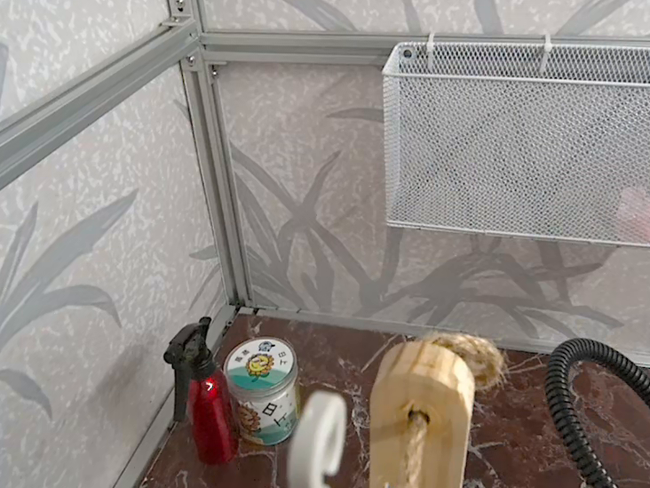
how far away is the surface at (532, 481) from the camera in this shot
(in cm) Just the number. 64.7
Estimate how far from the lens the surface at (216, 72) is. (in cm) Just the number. 79.8
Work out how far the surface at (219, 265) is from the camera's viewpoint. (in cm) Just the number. 93.0
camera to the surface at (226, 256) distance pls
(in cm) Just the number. 91.8
